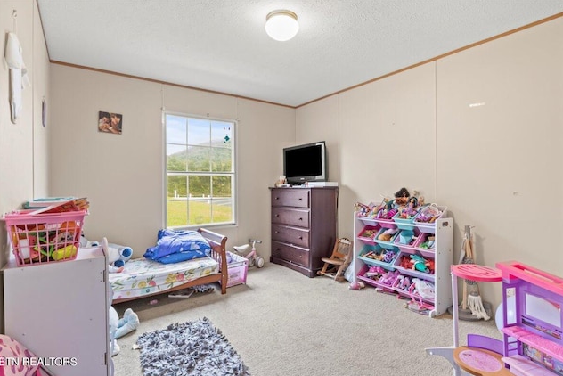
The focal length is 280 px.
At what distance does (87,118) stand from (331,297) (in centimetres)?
341

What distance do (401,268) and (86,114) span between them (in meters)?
3.90

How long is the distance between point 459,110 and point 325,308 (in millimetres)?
2377

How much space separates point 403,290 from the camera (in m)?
2.98

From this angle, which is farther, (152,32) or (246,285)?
(246,285)

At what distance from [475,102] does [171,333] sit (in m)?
3.42

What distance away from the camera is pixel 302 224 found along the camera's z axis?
3.95 metres

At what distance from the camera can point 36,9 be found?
204 cm

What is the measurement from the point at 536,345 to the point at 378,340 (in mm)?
1124

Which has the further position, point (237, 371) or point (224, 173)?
point (224, 173)

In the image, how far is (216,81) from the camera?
3.69m

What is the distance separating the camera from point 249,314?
2648 mm

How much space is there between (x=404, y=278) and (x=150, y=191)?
3.18 metres

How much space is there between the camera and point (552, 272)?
2.29 metres

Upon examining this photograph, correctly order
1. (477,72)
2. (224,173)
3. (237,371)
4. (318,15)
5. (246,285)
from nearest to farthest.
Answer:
(237,371), (318,15), (477,72), (246,285), (224,173)

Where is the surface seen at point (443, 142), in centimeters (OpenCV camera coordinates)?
(169, -48, 298)

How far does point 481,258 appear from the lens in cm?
271

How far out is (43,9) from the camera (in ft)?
7.04

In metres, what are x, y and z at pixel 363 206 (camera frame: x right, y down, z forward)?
(1.03, 0.23, 3.56)

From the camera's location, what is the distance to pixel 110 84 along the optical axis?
3365mm

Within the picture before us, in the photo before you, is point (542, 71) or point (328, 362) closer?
point (328, 362)

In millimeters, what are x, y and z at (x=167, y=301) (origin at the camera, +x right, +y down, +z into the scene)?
(-1182, 1182, 2950)

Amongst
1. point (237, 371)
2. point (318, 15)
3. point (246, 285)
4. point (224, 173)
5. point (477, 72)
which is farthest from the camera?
point (224, 173)
